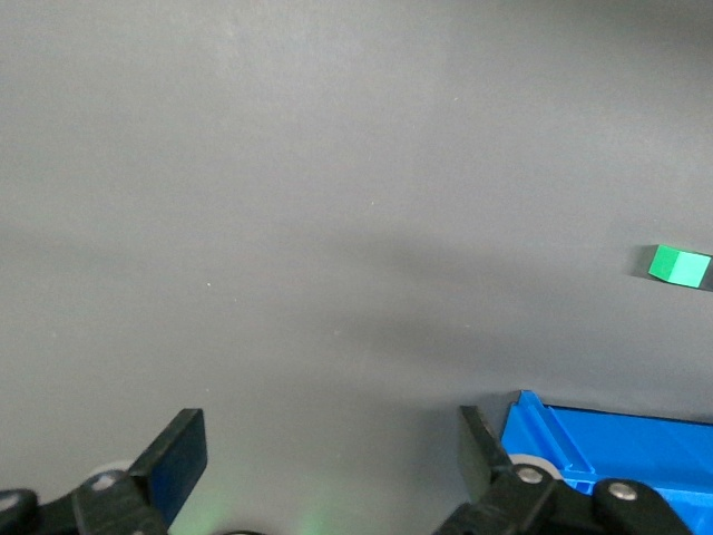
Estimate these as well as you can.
sideways move to the blue bin seen at <593, 446> = Right: 26.5 centimeters.
gripper-frame up/down to the blue bin seen at <593, 446> = Down: 15.4 centimeters.
